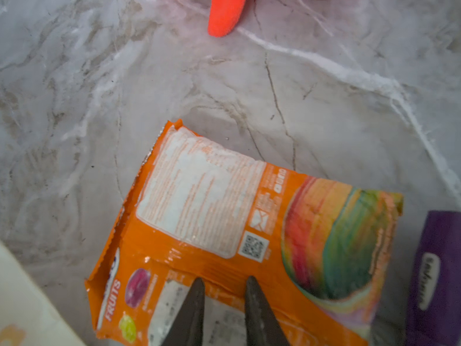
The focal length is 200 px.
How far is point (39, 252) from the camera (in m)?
0.15
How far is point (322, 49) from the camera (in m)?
0.15
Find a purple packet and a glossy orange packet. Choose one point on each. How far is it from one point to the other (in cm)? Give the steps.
Purple packet: pixel (441, 275), depth ~ 8.5 cm
Glossy orange packet: pixel (237, 228), depth ~ 9.4 cm
Offset across the image ~ 8.9 cm
Depth offset = 9.4 - 8.5 = 0.9 cm
Straight-line distance = sqrt(offset across the image**2 + depth offset**2) = sqrt(8.9**2 + 0.9**2) = 8.9 cm
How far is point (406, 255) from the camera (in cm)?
11.3
